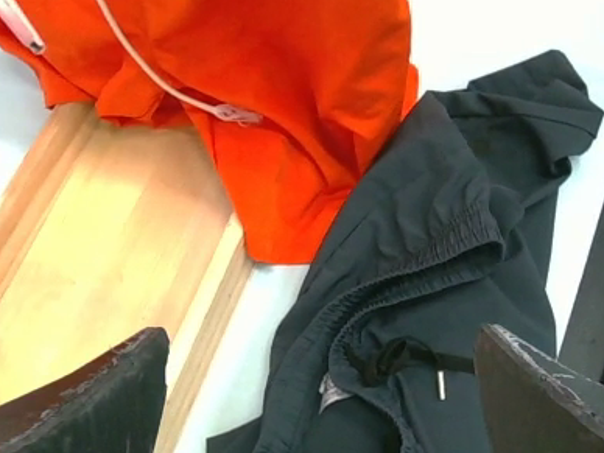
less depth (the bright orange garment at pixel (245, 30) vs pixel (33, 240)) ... The bright orange garment at pixel (245, 30).
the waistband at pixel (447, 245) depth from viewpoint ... 432 millimeters.
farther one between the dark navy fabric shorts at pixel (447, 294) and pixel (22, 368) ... Pixel (22, 368).
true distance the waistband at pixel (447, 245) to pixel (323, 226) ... 132 millimeters.
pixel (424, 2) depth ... 625 millimeters.
